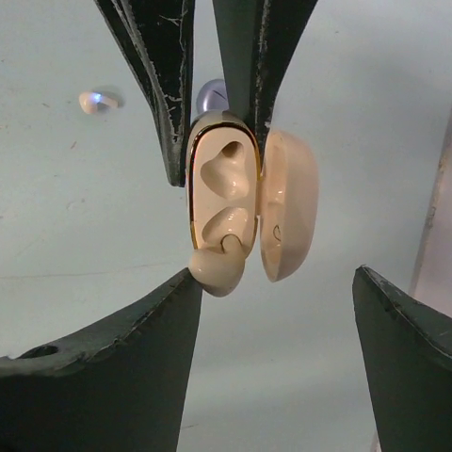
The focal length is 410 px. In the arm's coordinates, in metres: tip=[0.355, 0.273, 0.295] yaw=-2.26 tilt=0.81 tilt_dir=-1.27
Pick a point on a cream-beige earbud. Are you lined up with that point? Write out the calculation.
Cream-beige earbud: pixel (217, 268)
Spot straight below the gripper: (130, 186)
Gap right in the image ~ -0.025 m (measured in the arm's xy plane; from this camera angle, the point appears right of the landing spot)
Gap up in the image ~ 0.009 m (measured in the arm's xy plane; from this camera angle, the point appears below the landing spot)
Image right, in the arm's axes = (cos(yaw), sin(yaw)) = (cos(-2.26), sin(-2.26)) = (-0.636, -0.772)
Image up, in the arm's axes = (-sin(yaw), cos(yaw)) = (0.772, -0.636)
Move = gap right * image right + gap up * image up = -0.025 * (-0.636, -0.772) + 0.009 * (0.772, -0.636) = (0.023, 0.014) m
Target = tip + move = (0.355, 0.273) + (0.023, 0.014) = (0.378, 0.287) m
Distance to move = sqrt(0.023**2 + 0.014**2) = 0.027 m
Lined up (within 0.02 m)? 0.027 >= 0.02, so no
